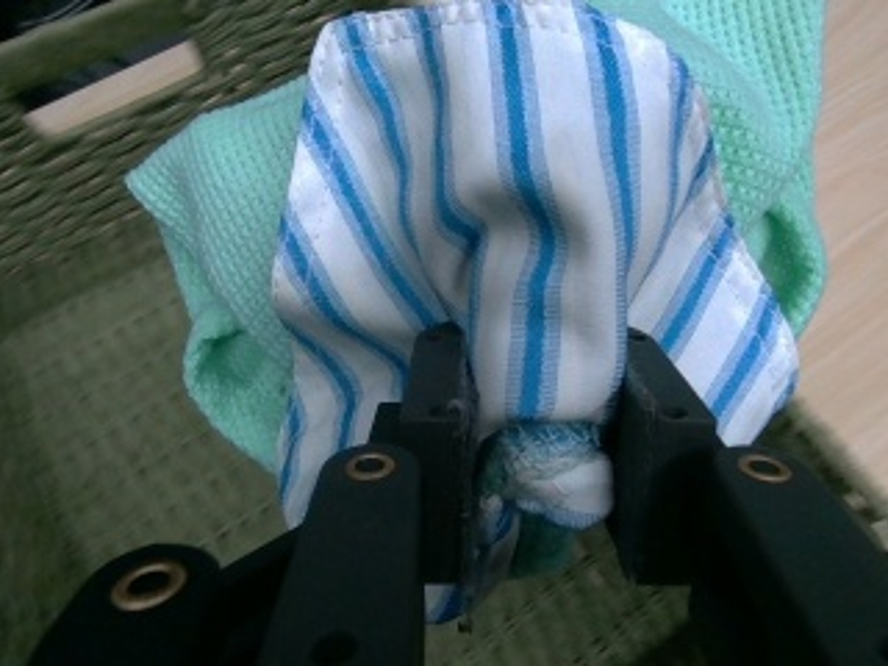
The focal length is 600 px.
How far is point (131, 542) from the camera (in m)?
0.276
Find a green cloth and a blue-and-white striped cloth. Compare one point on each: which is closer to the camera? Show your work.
Green cloth: at (209, 184), depth ≈ 11.2 cm
Blue-and-white striped cloth: at (509, 206), depth ≈ 8.6 cm
Comparison: 8.6 < 11.2
Closer: blue-and-white striped cloth
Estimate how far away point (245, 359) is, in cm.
14.1
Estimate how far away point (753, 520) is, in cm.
6.2
